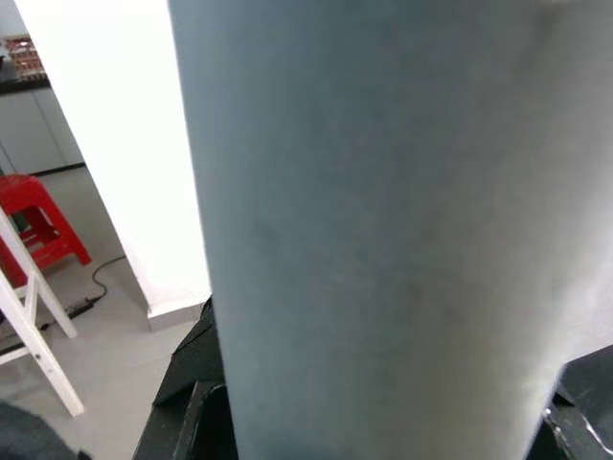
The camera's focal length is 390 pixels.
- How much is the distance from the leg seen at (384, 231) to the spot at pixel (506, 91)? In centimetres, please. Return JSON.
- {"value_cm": 1.9}
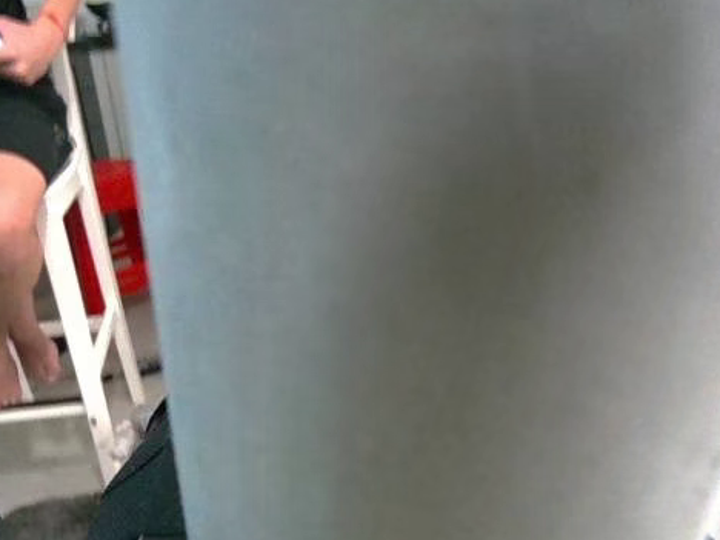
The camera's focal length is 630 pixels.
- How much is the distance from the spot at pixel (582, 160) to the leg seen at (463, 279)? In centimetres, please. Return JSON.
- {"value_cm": 1.1}
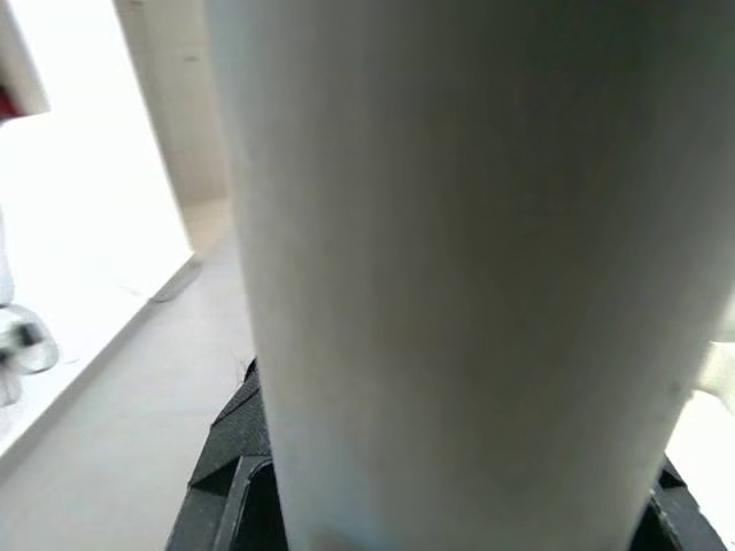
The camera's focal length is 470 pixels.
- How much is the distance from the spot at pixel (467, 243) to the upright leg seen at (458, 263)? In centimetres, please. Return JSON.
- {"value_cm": 0.2}
